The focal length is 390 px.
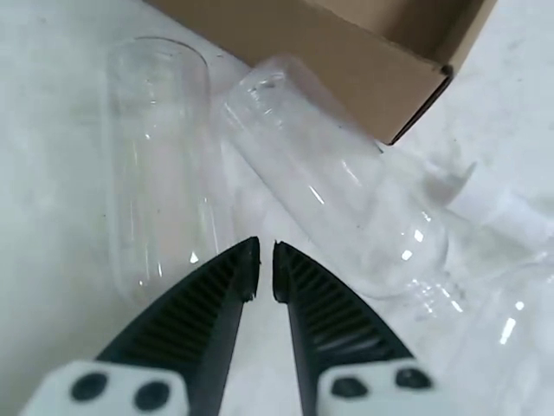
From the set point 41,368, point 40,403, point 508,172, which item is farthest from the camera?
point 508,172

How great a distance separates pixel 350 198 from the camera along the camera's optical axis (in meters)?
0.18

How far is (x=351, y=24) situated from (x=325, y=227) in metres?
0.08

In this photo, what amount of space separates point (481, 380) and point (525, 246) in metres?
0.07

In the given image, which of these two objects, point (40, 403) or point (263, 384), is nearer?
point (40, 403)

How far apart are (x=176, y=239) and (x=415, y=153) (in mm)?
118

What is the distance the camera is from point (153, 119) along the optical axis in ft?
0.57

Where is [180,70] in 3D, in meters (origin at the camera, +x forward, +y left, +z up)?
(0.182, 0.048, 0.064)

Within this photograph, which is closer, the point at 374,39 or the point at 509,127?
the point at 374,39

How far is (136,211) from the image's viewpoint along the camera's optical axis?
0.16 m

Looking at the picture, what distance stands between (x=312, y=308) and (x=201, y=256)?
6.9 centimetres

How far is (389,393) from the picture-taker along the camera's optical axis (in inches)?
2.88

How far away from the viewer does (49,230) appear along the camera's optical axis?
0.498 feet

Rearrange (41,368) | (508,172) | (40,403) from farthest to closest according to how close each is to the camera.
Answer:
(508,172) → (41,368) → (40,403)

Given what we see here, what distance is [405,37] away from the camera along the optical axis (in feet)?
0.69

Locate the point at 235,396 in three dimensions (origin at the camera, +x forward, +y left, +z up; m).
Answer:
(0.145, 0.018, -0.070)

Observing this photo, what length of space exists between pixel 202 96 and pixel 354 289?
109mm

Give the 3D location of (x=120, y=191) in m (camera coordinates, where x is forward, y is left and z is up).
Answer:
(0.161, 0.067, 0.007)

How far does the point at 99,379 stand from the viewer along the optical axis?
7.3 centimetres

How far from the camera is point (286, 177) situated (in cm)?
17.4

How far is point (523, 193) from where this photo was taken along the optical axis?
0.628 feet

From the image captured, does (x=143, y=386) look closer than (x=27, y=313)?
Yes
